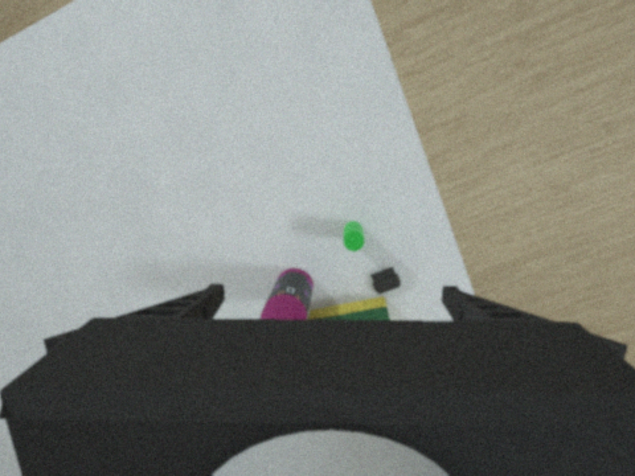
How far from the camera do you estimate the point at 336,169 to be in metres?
0.46

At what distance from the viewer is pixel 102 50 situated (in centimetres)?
44.4

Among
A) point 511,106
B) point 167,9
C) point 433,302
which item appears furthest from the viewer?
point 511,106

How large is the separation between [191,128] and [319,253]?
0.22 metres

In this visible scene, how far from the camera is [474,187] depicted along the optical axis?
1209mm

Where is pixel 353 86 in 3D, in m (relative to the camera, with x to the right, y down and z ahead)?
(0.042, -0.174, 0.431)

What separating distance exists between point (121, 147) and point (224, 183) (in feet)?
0.44

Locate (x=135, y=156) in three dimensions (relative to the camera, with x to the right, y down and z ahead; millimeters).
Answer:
(-227, -102, 476)

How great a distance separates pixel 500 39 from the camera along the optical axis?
1.08 metres

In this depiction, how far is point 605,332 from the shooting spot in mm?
1311

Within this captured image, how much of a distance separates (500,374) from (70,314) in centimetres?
62.4

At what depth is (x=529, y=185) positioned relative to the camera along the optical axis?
1.19 m

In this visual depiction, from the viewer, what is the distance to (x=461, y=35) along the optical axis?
42.94 inches

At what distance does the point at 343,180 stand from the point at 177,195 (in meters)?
0.21

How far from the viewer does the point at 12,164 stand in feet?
1.61

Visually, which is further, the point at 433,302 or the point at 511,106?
the point at 511,106
